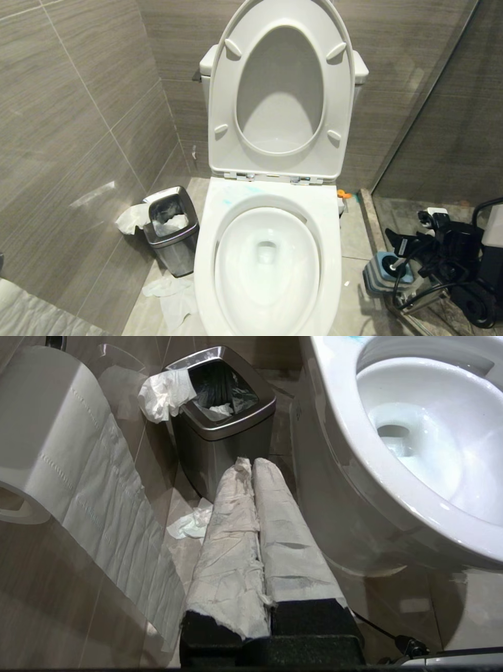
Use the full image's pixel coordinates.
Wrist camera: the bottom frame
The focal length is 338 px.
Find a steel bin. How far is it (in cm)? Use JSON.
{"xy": [223, 424], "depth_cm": 62.8}
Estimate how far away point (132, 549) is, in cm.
35.5
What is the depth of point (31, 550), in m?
0.330
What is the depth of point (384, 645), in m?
0.707
